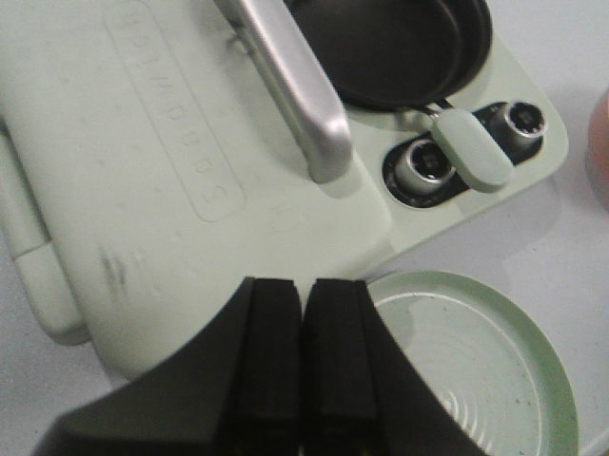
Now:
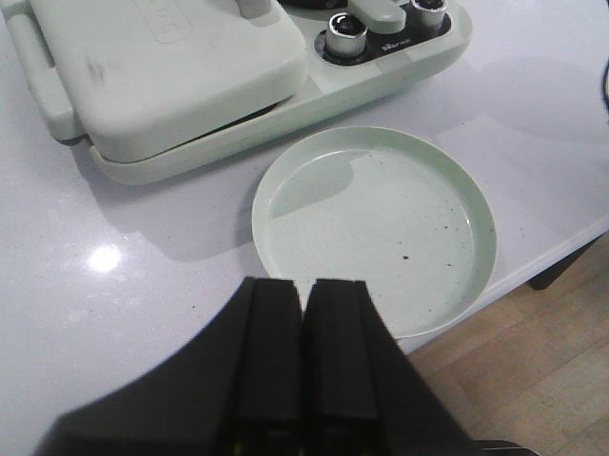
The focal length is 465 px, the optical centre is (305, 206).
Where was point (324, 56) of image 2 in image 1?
[394, 192]
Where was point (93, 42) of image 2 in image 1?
[108, 217]
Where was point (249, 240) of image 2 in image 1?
hidden
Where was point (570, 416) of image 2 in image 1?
hidden
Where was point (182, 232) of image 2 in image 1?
hidden
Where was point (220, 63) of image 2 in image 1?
[284, 255]
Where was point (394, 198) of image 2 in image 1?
[461, 361]
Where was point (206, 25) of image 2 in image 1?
[262, 190]
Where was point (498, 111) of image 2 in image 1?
[570, 229]
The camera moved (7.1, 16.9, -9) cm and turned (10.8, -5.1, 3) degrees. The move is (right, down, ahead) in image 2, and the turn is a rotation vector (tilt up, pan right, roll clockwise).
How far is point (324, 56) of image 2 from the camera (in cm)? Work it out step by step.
Match in image 1: (394, 192)
Lens distortion: small
Without the rotation = (394, 192) rotated by (-10.8, 5.1, -3) degrees = (441, 275)
Disparity in y = 275 - 56 = 219 px
Pixels from centre = 275 - 206 = 69 px
Depth = (focal length * move down - pixels from centre * move ahead) / disparity = (465 * 16.9 - 69 * (-9)) / 219 = (7858.5 - (-621)) / 219 = 8479.5 / 219 = 38.7 cm
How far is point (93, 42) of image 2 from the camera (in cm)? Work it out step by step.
Match in image 1: (108, 217)
Lens distortion: small
Without the rotation = (108, 217) rotated by (-10.8, 5.1, -3) degrees = (154, 314)
Disparity in y = 314 - 42 = 272 px
Pixels from centre = 314 - 206 = 108 px
Depth = (focal length * move down - pixels from centre * move ahead) / disparity = (465 * 16.9 - 108 * (-9)) / 272 = (7858.5 - (-972)) / 272 = 8830.5 / 272 = 32.5 cm
